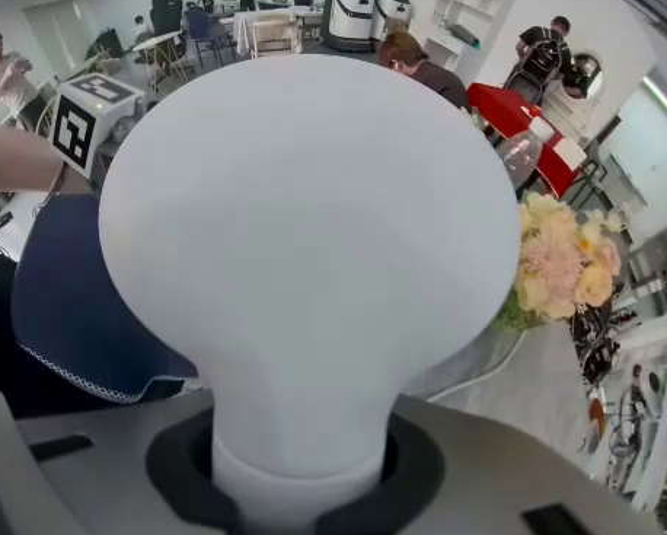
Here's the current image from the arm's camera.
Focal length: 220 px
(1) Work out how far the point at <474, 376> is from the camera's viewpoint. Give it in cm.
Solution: approx. 29.2 cm
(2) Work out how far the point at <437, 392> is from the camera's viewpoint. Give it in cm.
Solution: approx. 27.3 cm
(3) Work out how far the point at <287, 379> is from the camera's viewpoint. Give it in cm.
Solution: approx. 5.2 cm
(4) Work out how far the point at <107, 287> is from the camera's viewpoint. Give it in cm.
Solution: approx. 25.4 cm
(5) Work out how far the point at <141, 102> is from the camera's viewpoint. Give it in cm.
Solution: approx. 12.8 cm
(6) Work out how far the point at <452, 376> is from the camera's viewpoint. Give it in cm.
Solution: approx. 28.6 cm
